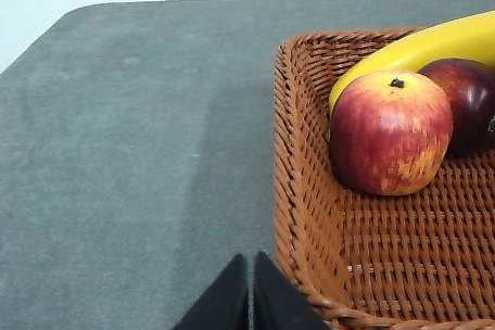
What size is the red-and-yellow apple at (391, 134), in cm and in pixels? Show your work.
Real span: about 7.4 cm
Edge pixels: (391, 71), (391, 194)
Span in pixels = 194 - 71 = 123 px
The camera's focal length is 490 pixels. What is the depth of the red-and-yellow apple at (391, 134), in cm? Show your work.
Depth = focal length * real span / span in pixels = 490 * 7.4 / 123 = 29.5 cm
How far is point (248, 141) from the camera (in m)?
0.386
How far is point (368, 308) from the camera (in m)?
0.242
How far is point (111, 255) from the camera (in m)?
0.291
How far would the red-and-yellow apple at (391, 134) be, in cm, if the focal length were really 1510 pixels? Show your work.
Depth = focal length * real span / span in pixels = 1510 * 7.4 / 123 = 90.8 cm
